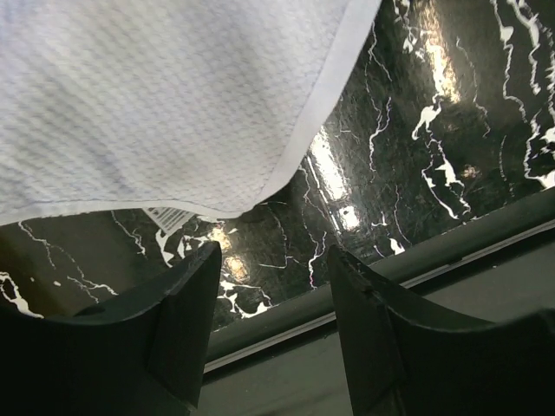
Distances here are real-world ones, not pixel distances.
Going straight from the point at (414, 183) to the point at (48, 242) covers twenty-three centimetres.
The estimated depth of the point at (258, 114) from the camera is sixteen centimetres.
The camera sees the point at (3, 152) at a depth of thirteen centimetres.
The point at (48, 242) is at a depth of twenty-one centimetres.
